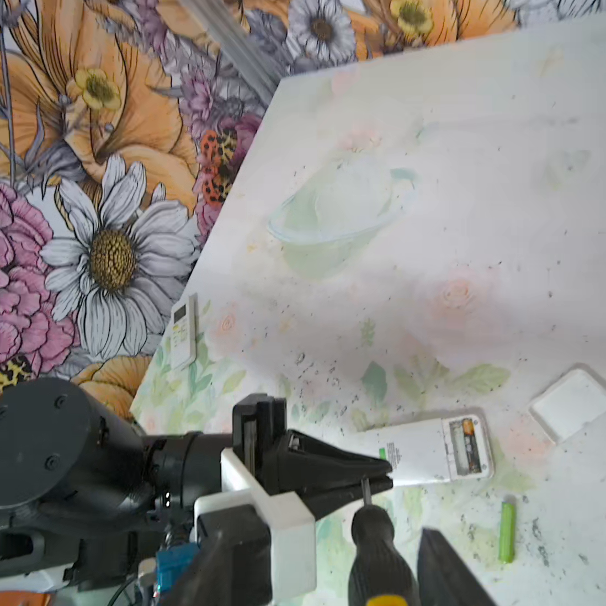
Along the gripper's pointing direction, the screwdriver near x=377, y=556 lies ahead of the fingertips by 2.5 cm.
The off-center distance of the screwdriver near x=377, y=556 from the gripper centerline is 2.1 cm right.
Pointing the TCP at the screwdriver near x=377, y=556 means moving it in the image down.
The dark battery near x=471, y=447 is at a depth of 33.1 cm.
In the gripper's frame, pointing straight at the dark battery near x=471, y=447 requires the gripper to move down.
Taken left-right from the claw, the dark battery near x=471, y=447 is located 13.4 cm right.
